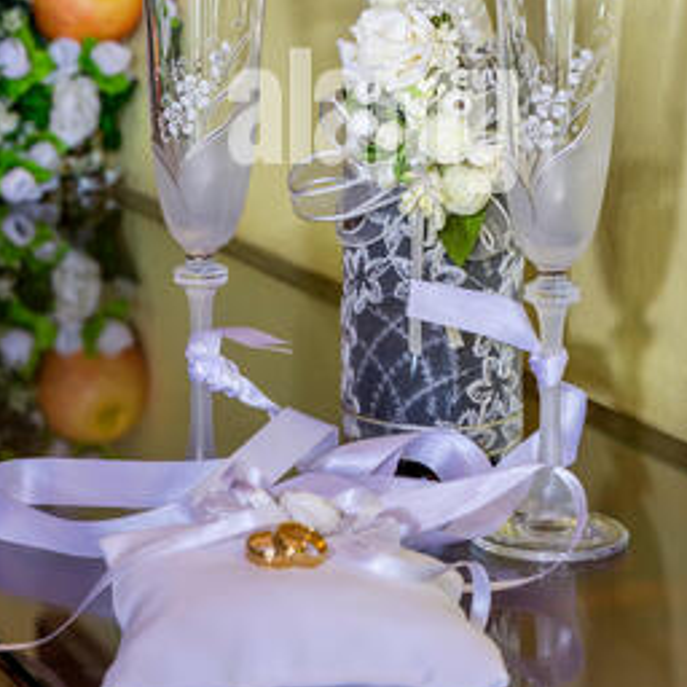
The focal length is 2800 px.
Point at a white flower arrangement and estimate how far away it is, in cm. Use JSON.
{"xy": [419, 95], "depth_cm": 120.2}
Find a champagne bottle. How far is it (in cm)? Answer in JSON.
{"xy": [390, 256], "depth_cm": 124.6}
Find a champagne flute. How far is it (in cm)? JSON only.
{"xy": [559, 156], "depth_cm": 114.9}
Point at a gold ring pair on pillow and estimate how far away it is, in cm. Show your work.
Position in the image: (285, 546)
Endpoints: (245, 548), (326, 546)
Size in pixels = sqrt((326 - 245)^2 + (548 - 546)^2) = 81 px
True size: about 3.1 cm
Distance from the camera = focal length * true size / size in pixels = 2800 * 3.1 / 81 = 107.2 cm
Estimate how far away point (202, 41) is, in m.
1.24
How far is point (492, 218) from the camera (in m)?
1.24
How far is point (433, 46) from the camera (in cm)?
119.8
